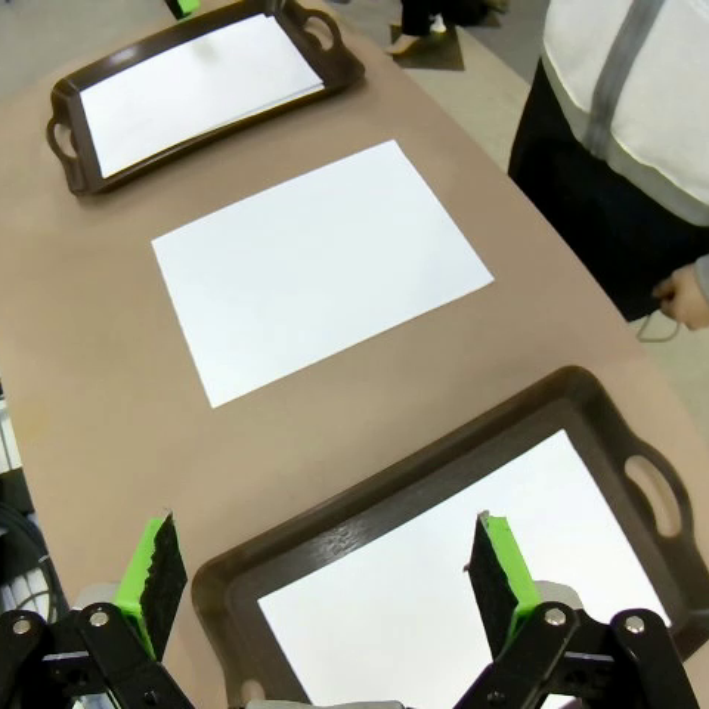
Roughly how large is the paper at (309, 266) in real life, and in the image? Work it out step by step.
Actual size: about 29.3 cm
Edge pixels: (181, 325), (441, 207)
Apparent size = sqrt((441 - 181)^2 + (325 - 207)^2) = 286 px
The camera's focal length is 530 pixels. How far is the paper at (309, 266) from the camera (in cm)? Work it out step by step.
Distance = focal length * actual size / apparent size = 530 * 29.3 / 286 = 54.3 cm
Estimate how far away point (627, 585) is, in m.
0.380
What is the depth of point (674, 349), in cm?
137.5
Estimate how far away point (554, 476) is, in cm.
42.2
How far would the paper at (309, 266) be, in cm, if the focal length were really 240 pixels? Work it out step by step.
Distance = focal length * actual size / apparent size = 240 * 29.3 / 286 = 24.6 cm
